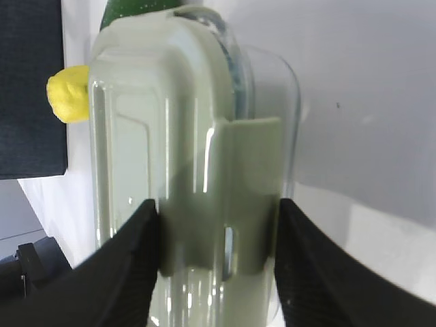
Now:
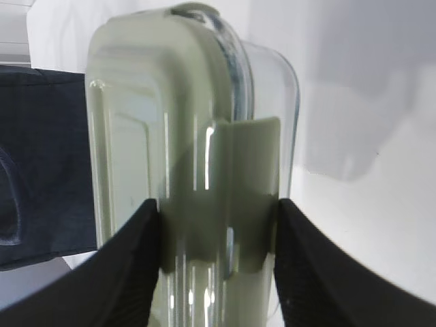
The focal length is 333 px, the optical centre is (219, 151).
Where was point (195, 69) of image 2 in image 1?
moved
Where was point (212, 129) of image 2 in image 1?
moved
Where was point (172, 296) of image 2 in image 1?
moved
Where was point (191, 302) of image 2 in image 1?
moved
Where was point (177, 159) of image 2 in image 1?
moved
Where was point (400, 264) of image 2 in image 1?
hidden
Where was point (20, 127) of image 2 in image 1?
out of view
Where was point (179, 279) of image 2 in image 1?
moved
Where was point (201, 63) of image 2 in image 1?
moved
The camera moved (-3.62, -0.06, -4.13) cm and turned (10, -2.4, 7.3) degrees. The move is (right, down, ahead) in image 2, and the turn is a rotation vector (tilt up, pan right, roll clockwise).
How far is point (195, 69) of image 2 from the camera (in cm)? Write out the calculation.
Same point in image 1: it moved, so can't triangulate
Depth by eye ≈ 9.5 cm
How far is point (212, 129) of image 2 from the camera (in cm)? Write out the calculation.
Same point in image 1: it moved, so can't triangulate
Depth by eye ≈ 9.3 cm
